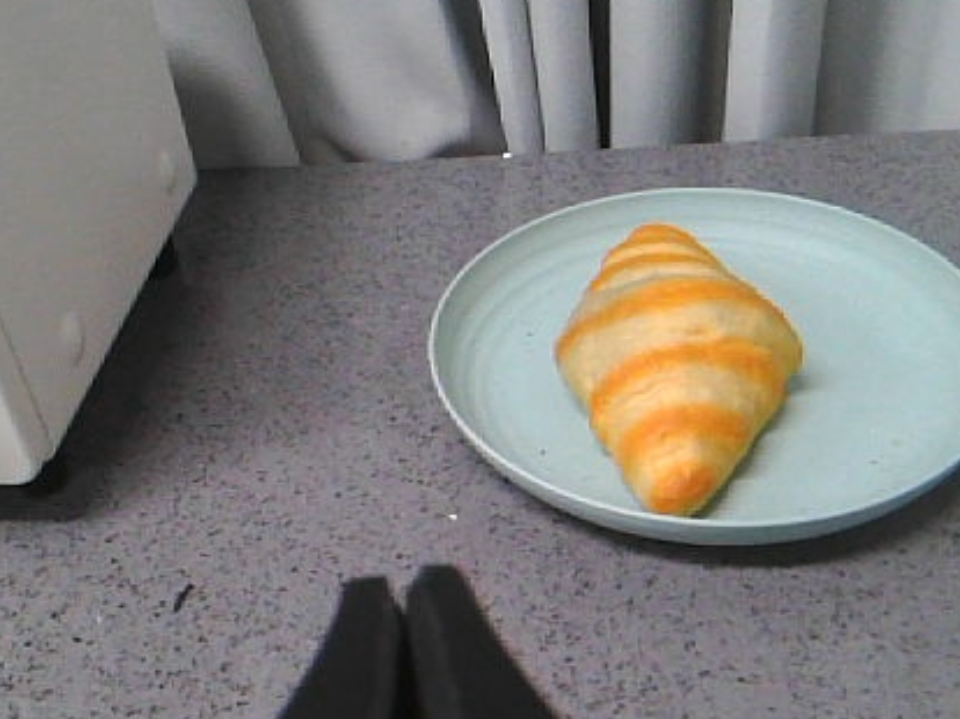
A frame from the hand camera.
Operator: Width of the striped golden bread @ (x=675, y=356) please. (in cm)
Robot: About 7.9 centimetres.
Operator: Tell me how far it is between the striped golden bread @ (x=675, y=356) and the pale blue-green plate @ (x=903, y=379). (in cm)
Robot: About 9.4 centimetres.
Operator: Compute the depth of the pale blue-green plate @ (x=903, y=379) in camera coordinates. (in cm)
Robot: About 40.9 centimetres.
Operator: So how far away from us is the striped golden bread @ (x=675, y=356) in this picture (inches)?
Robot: About 14.8 inches.
